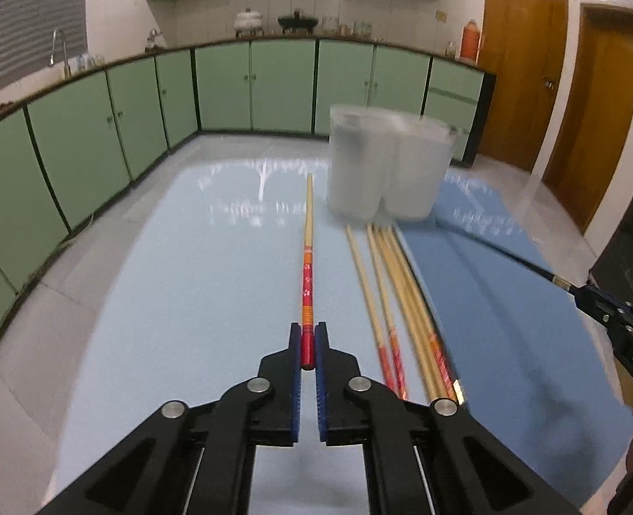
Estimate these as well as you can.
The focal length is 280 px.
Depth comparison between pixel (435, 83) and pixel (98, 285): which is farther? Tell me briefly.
Ranking pixel (435, 83) and pixel (98, 285) by depth, the farther comes out as pixel (435, 83).
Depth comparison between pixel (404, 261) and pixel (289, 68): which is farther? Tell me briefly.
Ranking pixel (404, 261) and pixel (289, 68) by depth, the farther comes out as pixel (289, 68).
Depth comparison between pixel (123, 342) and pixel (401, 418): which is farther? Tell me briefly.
Ranking pixel (123, 342) and pixel (401, 418) by depth, the farther comes out as pixel (123, 342).
